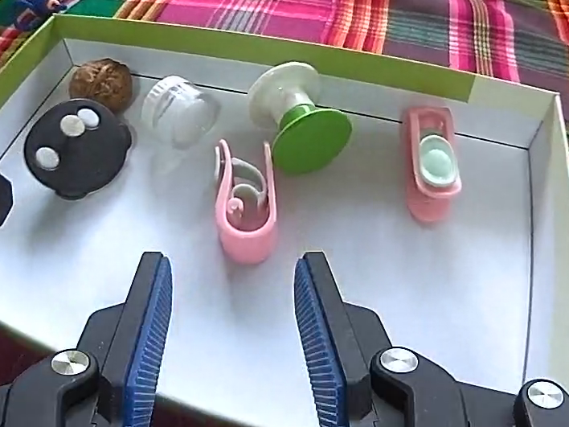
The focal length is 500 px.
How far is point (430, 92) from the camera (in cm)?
19.3
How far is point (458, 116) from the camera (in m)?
0.196
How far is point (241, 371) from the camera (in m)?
0.151
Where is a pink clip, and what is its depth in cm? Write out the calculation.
Position in the image: (247, 190)
Edge pixels: (244, 263), (247, 162)
Size in the image = √((247 − 244)² + (263 − 162)²) = 101 px
True size ≈ 3.8 cm
Distance from the camera = focal length × true size / size in the image = 500 × 3.8 / 101 = 18.8 cm
